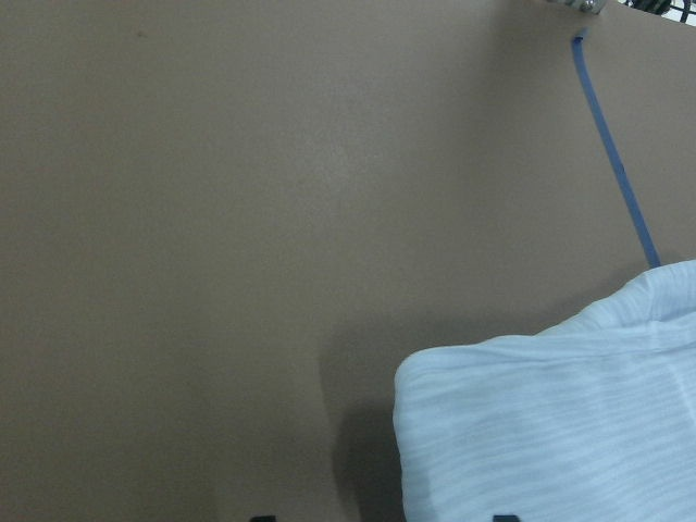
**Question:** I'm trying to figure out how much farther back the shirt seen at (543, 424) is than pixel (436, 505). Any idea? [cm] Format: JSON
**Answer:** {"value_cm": 3.1}

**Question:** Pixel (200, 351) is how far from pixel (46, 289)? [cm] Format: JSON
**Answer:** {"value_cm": 5.6}

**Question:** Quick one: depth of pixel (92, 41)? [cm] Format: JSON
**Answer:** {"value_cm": 21.9}

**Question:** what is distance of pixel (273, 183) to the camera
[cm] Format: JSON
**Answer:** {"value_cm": 22.3}

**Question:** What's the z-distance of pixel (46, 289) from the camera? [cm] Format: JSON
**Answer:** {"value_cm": 17.4}

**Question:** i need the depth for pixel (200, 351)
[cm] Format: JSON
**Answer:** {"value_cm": 18.3}

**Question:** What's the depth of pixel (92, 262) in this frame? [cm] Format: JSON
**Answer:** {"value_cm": 18.3}

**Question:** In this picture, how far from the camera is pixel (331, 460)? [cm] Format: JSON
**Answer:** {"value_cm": 18.5}

